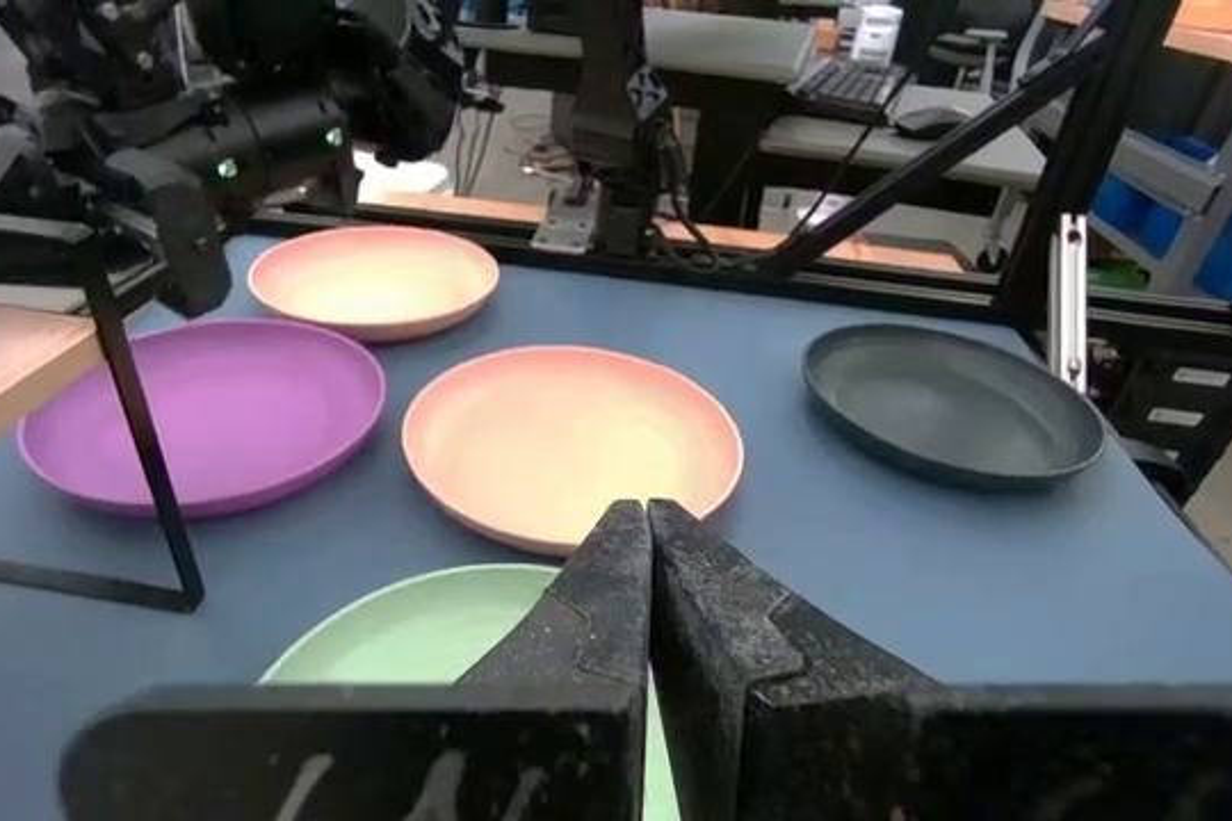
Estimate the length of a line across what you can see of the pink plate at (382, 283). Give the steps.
True size ≈ 19.3 cm
Edge pixels: (249, 283), (496, 283)
Size in pixels = 496 - 249 = 247 px
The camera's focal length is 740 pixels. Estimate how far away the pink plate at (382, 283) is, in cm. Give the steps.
Distance = focal length × true size / size in pixels = 740 × 19.3 / 247 = 57.8 cm
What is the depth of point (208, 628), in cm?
32.5
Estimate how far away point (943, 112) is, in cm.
98.1
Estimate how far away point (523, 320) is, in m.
0.599
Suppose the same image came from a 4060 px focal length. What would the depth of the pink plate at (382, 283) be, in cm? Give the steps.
Distance = focal length × true size / size in pixels = 4060 × 19.3 / 247 = 317.2 cm
